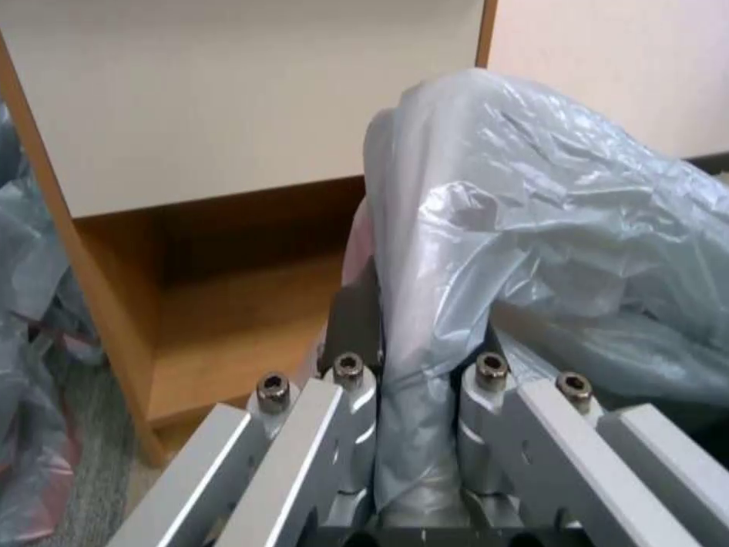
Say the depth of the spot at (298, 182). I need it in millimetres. about 360 millimetres
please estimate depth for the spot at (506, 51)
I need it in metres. about 0.733 metres
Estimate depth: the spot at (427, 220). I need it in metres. about 0.102 metres
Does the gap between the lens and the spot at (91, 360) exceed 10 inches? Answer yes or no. yes
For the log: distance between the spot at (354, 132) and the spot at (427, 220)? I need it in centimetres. about 26.8 centimetres
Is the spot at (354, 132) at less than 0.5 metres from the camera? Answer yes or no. yes
